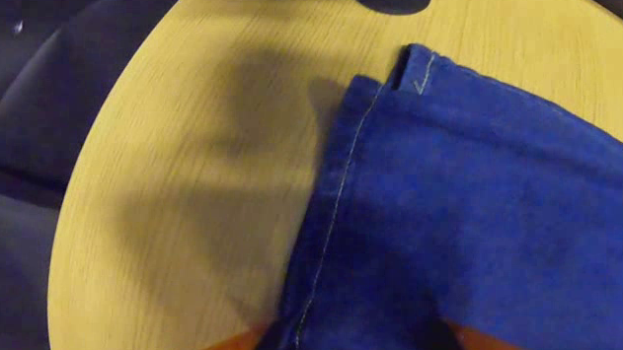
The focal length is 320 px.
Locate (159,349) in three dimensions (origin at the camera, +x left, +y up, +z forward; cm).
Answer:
(9.1, -11.0, 14.0)

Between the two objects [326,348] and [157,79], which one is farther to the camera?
[157,79]

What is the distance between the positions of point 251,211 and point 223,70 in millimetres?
102

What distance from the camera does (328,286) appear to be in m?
0.147

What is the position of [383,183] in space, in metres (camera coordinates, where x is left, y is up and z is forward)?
(-0.037, -0.005, 0.158)

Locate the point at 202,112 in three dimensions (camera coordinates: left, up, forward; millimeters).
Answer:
(65, 42, 178)

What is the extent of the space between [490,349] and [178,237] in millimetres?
166

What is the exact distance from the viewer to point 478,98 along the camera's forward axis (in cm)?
16.3

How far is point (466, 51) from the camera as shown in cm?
17.3

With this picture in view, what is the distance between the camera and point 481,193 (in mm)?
151

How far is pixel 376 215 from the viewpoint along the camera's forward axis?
155 mm

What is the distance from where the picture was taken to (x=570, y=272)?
0.131 meters

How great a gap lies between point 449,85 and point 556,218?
0.363 feet

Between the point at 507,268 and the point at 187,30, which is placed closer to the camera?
the point at 507,268

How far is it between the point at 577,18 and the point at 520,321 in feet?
0.930

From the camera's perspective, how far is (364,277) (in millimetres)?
146

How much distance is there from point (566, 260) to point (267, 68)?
0.224 metres

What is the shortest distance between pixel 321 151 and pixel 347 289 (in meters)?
0.082

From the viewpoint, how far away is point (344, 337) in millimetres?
137

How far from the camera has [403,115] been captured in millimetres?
166

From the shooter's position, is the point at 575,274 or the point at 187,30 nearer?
the point at 575,274
